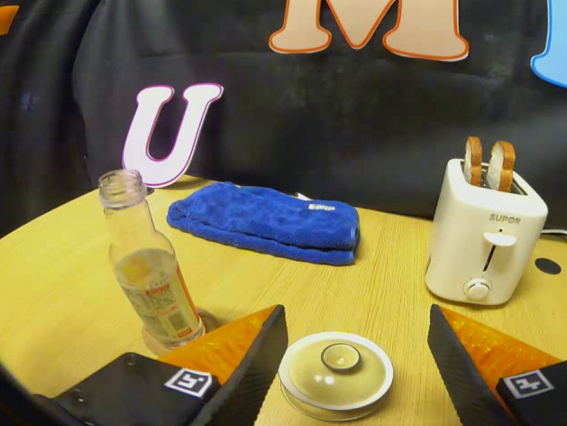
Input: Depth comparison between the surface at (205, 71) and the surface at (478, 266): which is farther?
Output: That would be the surface at (205, 71).
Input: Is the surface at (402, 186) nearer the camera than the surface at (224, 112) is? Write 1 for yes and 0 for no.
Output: 1
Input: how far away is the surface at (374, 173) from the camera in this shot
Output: 57.3 cm.
